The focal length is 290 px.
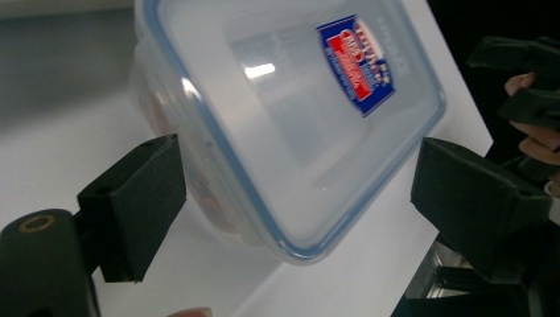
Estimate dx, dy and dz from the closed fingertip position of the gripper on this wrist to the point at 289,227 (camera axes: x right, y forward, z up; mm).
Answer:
(-1, 2, -31)

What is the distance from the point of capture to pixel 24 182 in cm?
11.8

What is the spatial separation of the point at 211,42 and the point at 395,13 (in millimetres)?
152

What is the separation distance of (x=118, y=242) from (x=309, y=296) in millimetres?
149

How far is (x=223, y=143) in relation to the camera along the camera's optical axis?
102mm

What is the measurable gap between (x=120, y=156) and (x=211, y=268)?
0.075 metres

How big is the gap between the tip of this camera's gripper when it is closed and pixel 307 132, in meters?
0.018

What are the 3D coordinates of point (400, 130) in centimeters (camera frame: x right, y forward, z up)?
(7.0, 16.7, 1.7)

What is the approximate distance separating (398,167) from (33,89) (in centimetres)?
18.2

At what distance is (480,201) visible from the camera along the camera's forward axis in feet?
0.254

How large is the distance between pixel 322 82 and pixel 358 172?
4.6cm

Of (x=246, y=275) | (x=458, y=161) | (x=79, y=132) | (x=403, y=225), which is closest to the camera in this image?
(x=458, y=161)

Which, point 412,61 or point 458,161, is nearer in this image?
point 458,161

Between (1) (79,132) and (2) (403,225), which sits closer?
(1) (79,132)

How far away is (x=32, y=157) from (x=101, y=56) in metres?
0.060

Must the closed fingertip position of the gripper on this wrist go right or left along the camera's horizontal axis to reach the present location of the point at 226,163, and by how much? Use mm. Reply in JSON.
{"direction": "left", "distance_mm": 24}

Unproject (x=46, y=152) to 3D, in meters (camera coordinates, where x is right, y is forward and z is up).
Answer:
(-0.103, 0.125, 0.003)

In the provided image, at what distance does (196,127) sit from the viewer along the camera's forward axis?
0.336 feet

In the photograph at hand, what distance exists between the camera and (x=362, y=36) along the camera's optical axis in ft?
0.532

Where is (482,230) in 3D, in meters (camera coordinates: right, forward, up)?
(0.055, 0.077, -0.019)

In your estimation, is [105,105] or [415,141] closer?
[105,105]

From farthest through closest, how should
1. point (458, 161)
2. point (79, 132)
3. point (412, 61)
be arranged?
point (412, 61), point (79, 132), point (458, 161)

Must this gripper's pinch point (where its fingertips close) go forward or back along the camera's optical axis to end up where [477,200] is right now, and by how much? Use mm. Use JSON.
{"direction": "back", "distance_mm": 29}

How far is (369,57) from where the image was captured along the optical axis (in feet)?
0.529

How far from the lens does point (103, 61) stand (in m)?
0.146

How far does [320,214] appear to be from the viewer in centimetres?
12.0

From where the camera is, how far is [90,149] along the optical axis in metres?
0.135
